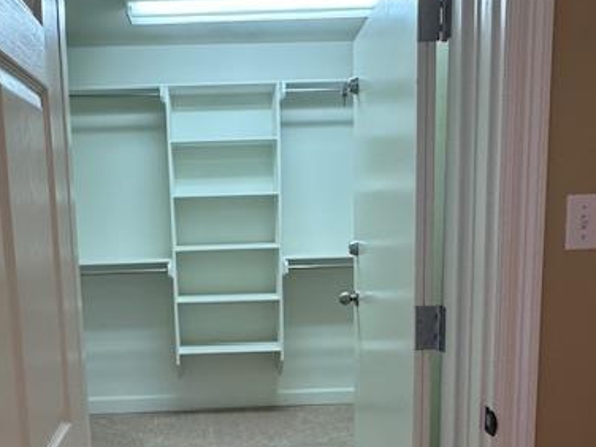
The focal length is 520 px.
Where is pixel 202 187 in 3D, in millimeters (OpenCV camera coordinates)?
(-620, -221, 3318)

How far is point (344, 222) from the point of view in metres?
3.53

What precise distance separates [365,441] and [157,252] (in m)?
1.91

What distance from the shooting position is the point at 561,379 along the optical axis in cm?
116

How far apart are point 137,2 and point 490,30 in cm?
192

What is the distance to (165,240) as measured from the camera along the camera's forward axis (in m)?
3.33

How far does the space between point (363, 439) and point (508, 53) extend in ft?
4.71

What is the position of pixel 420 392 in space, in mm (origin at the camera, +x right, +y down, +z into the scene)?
(322, 454, 1415)

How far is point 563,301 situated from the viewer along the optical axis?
3.81ft

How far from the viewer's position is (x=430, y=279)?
142 centimetres

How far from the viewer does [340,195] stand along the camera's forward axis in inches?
139

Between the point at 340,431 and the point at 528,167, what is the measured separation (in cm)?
246

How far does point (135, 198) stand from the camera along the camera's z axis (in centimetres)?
329

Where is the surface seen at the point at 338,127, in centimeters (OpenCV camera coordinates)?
(24, -60, 351)

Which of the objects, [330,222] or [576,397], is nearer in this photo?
[576,397]

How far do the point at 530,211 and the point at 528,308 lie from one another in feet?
0.64

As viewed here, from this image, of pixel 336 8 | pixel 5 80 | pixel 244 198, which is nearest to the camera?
pixel 5 80

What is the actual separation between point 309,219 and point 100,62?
162 cm

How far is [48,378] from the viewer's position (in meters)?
0.80

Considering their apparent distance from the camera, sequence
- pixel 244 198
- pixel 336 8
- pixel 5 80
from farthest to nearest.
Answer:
1. pixel 244 198
2. pixel 336 8
3. pixel 5 80

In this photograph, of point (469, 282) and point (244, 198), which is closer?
point (469, 282)

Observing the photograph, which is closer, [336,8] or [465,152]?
[465,152]

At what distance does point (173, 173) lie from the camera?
10.6 feet
